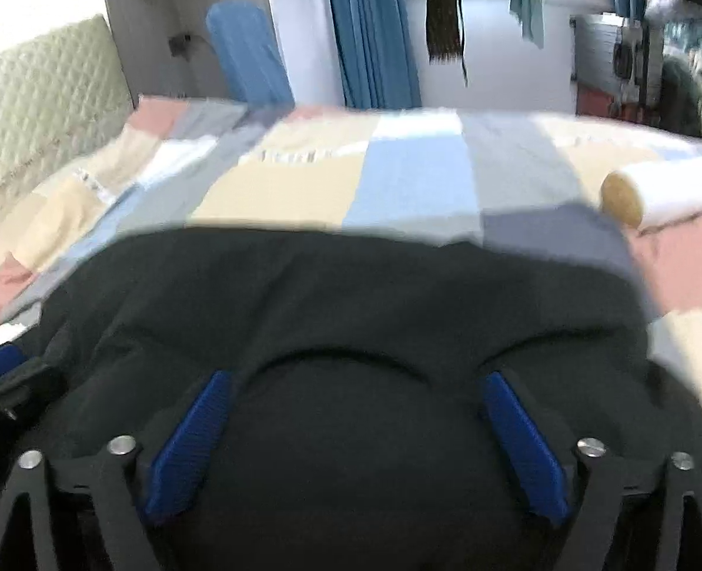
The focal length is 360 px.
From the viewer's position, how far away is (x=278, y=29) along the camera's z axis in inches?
43.94

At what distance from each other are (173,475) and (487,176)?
48.9 centimetres

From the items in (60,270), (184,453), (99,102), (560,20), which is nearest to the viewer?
(184,453)

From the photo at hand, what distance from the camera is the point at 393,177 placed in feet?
1.619

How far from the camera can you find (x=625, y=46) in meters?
0.973

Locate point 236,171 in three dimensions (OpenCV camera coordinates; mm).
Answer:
(-198, -196, 582)

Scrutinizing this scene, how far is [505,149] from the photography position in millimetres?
513

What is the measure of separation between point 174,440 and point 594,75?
6.964 feet

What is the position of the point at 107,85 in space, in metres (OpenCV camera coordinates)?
(-0.794, -0.639, 0.843)

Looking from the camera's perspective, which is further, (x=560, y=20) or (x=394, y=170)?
(x=560, y=20)

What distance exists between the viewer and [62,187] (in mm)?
546

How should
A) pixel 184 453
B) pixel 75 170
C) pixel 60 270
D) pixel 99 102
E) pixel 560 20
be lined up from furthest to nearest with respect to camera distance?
1. pixel 560 20
2. pixel 99 102
3. pixel 75 170
4. pixel 60 270
5. pixel 184 453

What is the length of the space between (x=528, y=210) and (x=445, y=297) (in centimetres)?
30.0

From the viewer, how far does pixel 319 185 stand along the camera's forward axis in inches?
20.24

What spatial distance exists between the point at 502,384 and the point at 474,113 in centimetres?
71.6

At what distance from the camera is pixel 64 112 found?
0.712 meters

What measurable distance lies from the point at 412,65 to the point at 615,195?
6.065 feet

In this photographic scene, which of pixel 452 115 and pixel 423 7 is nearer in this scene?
pixel 452 115

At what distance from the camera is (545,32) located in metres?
1.473

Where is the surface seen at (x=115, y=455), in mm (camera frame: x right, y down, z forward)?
(-51, 38, 61)

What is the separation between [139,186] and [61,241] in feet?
0.682

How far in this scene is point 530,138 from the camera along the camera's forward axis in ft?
1.786

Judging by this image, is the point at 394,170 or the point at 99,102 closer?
the point at 394,170
